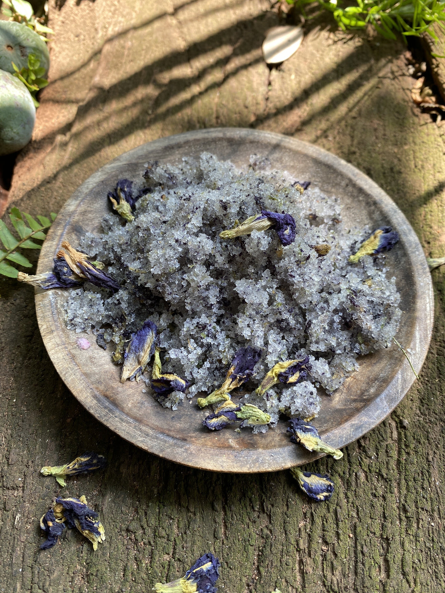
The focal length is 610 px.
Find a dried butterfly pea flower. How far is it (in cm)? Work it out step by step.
Location: (264, 225)
Edge pixels: (219, 233), (295, 225)
Size in pixels = sqrt((295 - 219)^2 + (233 - 225)^2) = 76 px
True size: about 2.8 cm
Depth = focal length * true size / size in pixels = 610 * 2.8 / 76 = 22.5 cm
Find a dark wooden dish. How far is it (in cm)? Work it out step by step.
Location: (187, 419)
Edge pixels: (44, 342), (430, 285)
Size in pixels = sqrt((430 - 44)^2 + (342 - 285)^2) = 390 px
True size: about 15.0 cm
Depth = focal length * true size / size in pixels = 610 * 15.0 / 390 = 23.5 cm
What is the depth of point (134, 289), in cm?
24.5
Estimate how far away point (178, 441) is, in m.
0.217
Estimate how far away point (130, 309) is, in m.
0.247
